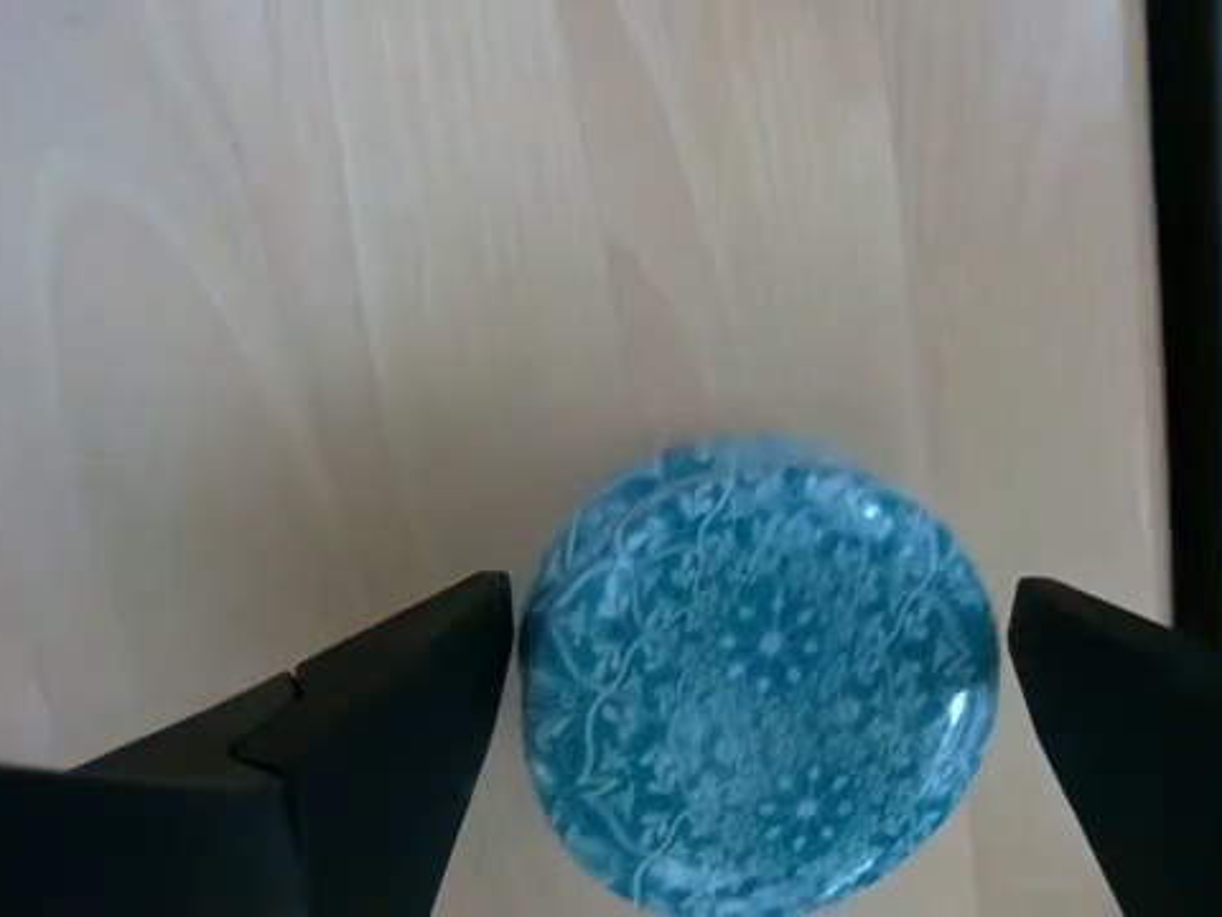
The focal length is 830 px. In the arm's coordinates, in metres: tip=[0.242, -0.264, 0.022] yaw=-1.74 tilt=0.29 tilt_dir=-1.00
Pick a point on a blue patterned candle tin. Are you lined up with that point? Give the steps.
Blue patterned candle tin: at (757, 676)
Going straight down, the gripper lands at: (758, 610)
Offset right in the image ≈ -0.003 m
Offset up in the image ≈ -0.006 m
Image right, in the arm's axes = (cos(yaw), sin(yaw)) = (cos(-1.74), sin(-1.74)) = (-0.168, -0.986)
Image up, in the arm's axes = (-sin(yaw), cos(yaw)) = (0.986, -0.168)
Move = offset right × image right + offset up × image up = -0.003 × (-0.168, -0.986) + (-0.006) × (0.986, -0.168) = (-0.005, 0.004) m
Goal = tip + move = (0.242, -0.264) + (-0.005, 0.004) = (0.237, -0.260) m
Length of the move = √((-0.005)² + 0.004²) = 0.006 m
Lined up (within 0.02 m)? 0.006 < 0.02, so yes
